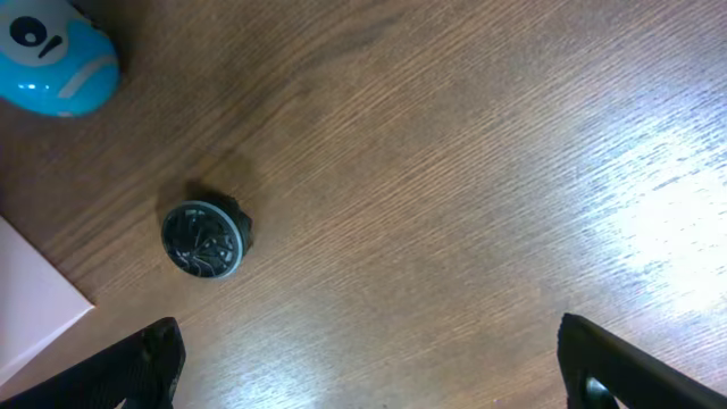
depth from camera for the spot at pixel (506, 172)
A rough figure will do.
Around 21 centimetres.

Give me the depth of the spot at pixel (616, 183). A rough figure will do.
That's 20 centimetres.

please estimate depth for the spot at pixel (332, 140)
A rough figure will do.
About 22 centimetres from the camera.

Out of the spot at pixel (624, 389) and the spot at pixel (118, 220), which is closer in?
Pretty sure it's the spot at pixel (624, 389).

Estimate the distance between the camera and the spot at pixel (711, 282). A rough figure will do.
About 21 centimetres.

